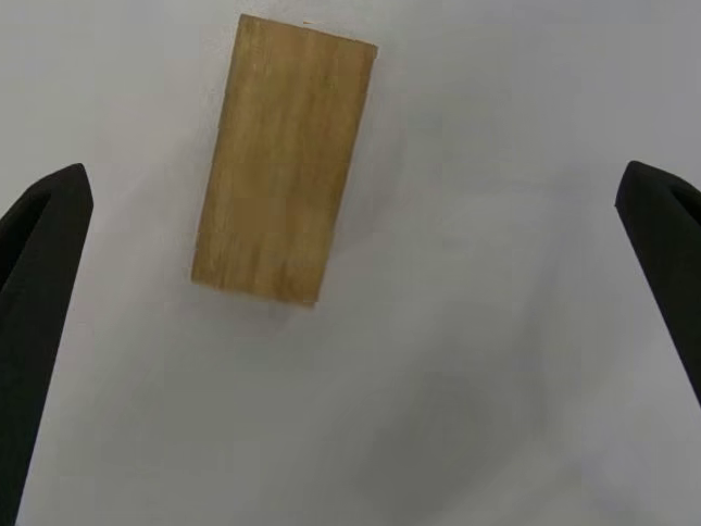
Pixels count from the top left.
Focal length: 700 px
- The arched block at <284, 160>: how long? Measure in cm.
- Approximately 6.1 centimeters.
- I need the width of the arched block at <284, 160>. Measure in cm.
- Just about 3.0 centimeters.
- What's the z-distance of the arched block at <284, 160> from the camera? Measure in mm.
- The camera is 154 millimeters from the arched block at <284, 160>.
